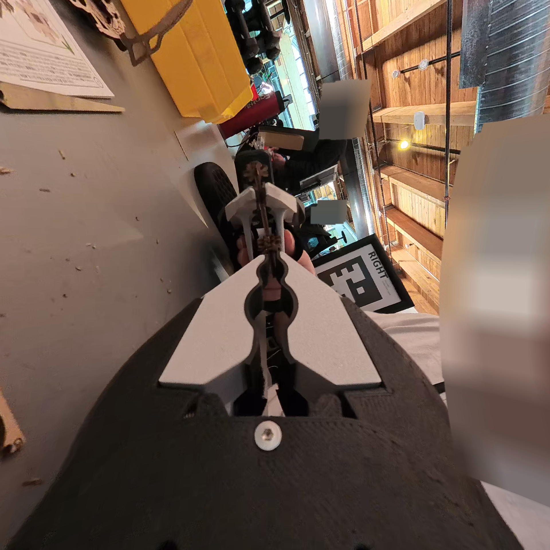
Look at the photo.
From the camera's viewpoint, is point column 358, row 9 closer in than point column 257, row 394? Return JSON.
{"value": false}
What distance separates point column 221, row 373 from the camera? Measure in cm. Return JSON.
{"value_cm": 6.7}
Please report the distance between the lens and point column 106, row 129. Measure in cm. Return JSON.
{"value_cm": 15.5}
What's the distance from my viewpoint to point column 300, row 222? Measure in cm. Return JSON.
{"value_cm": 24.7}
